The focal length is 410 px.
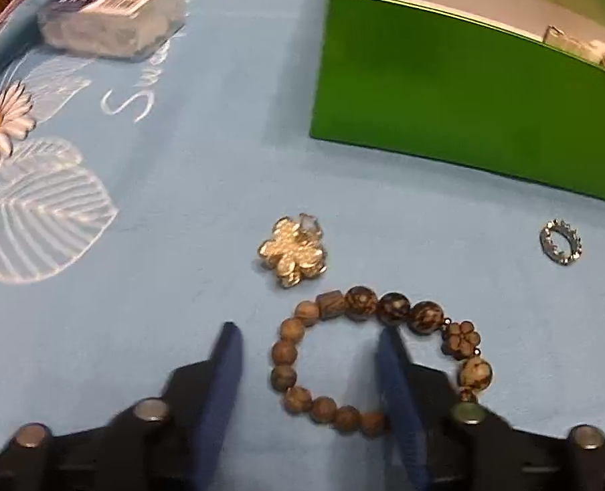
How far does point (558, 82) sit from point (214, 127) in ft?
0.502

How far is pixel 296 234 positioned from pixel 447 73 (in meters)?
0.086

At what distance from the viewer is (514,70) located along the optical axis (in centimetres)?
13.5

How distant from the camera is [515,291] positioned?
0.488ft

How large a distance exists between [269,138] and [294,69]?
0.060 metres

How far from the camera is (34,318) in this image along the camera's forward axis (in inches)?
4.86

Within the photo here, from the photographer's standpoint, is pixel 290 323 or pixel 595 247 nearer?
pixel 290 323

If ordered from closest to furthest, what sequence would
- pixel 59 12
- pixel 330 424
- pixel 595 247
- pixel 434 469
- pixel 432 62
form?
pixel 434 469 < pixel 330 424 < pixel 432 62 < pixel 595 247 < pixel 59 12

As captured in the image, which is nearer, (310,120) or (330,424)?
(330,424)

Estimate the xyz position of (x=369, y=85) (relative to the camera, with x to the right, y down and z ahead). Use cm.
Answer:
(2.7, -6.4, 15.4)

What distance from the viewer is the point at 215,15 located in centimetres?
24.5

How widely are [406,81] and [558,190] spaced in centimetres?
10.5

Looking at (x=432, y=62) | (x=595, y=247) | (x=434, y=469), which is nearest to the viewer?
(x=434, y=469)

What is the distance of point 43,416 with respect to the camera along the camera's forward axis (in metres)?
0.106

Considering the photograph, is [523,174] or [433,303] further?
[523,174]

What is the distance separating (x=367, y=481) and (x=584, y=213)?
0.169 meters

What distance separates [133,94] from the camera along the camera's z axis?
0.629 ft

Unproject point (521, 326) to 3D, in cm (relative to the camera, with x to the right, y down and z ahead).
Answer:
(8.4, 3.2, 14.0)

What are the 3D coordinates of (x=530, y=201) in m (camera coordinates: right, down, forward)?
(0.111, -0.021, 0.177)

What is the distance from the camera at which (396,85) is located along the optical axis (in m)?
0.152

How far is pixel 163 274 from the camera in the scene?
0.139 metres

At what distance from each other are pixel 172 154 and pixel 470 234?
0.132 m

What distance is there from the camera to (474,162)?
179 mm
